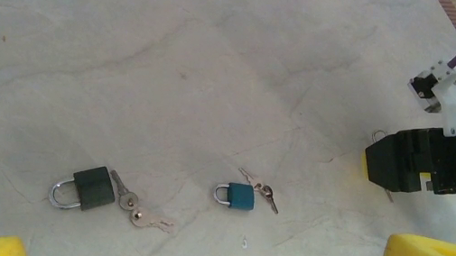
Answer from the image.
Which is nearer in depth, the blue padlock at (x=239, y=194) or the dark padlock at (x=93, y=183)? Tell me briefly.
That would be the dark padlock.
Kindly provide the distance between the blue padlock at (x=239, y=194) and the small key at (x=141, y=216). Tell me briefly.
About 9.7 cm, straight-line.
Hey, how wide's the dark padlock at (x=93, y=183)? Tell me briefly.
I'd estimate 3.1 cm.
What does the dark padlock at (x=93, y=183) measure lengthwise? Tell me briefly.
Around 5.0 cm, longest side.
